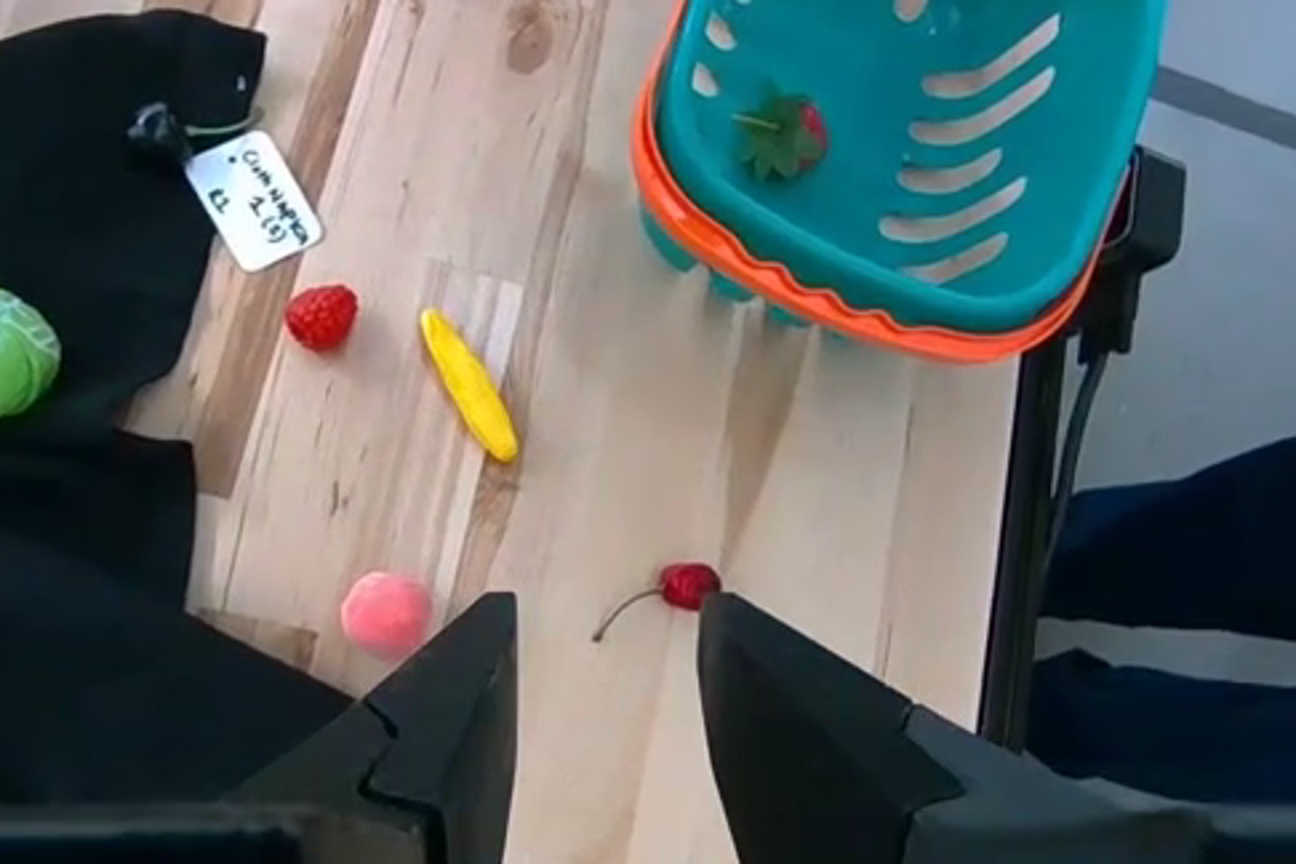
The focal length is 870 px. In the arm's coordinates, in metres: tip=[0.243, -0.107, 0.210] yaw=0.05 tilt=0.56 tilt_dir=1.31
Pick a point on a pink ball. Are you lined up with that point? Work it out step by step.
Pink ball: at (388, 604)
Where the gripper would land: (463, 645)
Gap right in the picture ≈ -0.029 m
Gap up in the picture ≈ 0.014 m
Picture right, in the arm's axes = (cos(yaw), sin(yaw)) = (cos(0.05), sin(0.05)) = (0.999, 0.050)
Picture up, in the arm's axes = (-sin(yaw), cos(yaw)) = (-0.050, 0.999)
Move = gap right × picture right + gap up × picture up = -0.029 × (0.999, 0.050) + 0.014 × (-0.050, 0.999) = (-0.030, 0.013) m
Goal = tip + move = (0.243, -0.107) + (-0.030, 0.013) = (0.213, -0.094) m
Length of the move = √((-0.030)² + 0.013²) = 0.033 m
Lined up (within 0.02 m)? 0.033 ≥ 0.02, so no
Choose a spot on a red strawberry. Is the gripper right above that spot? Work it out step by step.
Red strawberry: at (321, 308)
Where the gripper would land: (463, 645)
Gap right in the picture ≈ -0.057 m
Gap up in the picture ≈ 0.124 m
Picture right, in the arm's axes = (cos(yaw), sin(yaw)) = (cos(0.05), sin(0.05)) = (0.999, 0.050)
Picture up, in the arm's axes = (-sin(yaw), cos(yaw)) = (-0.050, 0.999)
Move = gap right × picture right + gap up × picture up = -0.057 × (0.999, 0.050) + 0.124 × (-0.050, 0.999) = (-0.063, 0.121) m
Goal = tip + move = (0.243, -0.107) + (-0.063, 0.121) = (0.180, 0.014) m
Length of the move = √((-0.063)² + 0.121²) = 0.136 m
Lined up (within 0.02 m)? 0.136 ≥ 0.02, so no
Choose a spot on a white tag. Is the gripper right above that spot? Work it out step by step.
White tag: at (246, 185)
Where the gripper would land: (463, 645)
Gap right in the picture ≈ -0.088 m
Gap up in the picture ≈ 0.178 m
Picture right, in the arm's axes = (cos(yaw), sin(yaw)) = (cos(0.05), sin(0.05)) = (0.999, 0.050)
Picture up, in the arm's axes = (-sin(yaw), cos(yaw)) = (-0.050, 0.999)
Move = gap right × picture right + gap up × picture up = -0.088 × (0.999, 0.050) + 0.178 × (-0.050, 0.999) = (-0.097, 0.173) m
Goal = tip + move = (0.243, -0.107) + (-0.097, 0.173) = (0.146, 0.066) m
Length of the move = √((-0.097)² + 0.173²) = 0.198 m
Lined up (within 0.02 m)? 0.198 ≥ 0.02, so no
